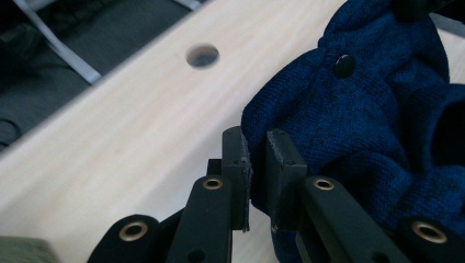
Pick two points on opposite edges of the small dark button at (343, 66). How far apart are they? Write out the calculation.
Real size ≈ 1.3 cm
Edges: (338, 77), (350, 55)
Apparent size = √((350 − 338)² + (77 − 55)²) = 25 px
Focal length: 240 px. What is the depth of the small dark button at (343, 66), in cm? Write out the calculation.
Distance = focal length × real size / apparent size = 240 × 1.3 / 25 = 12.5 cm
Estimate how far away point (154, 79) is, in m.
0.346
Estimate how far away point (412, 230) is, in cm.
5.7
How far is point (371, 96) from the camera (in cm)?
12.5
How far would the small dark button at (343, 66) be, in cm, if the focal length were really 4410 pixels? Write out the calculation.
Distance = focal length × real size / apparent size = 4410 × 1.3 / 25 = 229.3 cm
